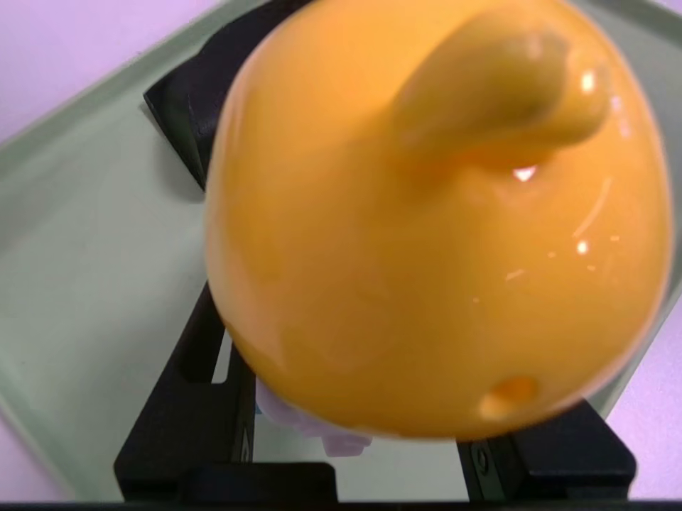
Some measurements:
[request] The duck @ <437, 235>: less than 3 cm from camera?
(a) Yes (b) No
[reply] (b)
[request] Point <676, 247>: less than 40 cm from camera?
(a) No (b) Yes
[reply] (b)
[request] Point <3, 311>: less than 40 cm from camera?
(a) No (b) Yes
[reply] (b)
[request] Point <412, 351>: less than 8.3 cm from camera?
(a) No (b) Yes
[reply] (b)
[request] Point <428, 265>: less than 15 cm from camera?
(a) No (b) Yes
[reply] (b)
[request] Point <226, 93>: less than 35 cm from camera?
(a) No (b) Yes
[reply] (b)
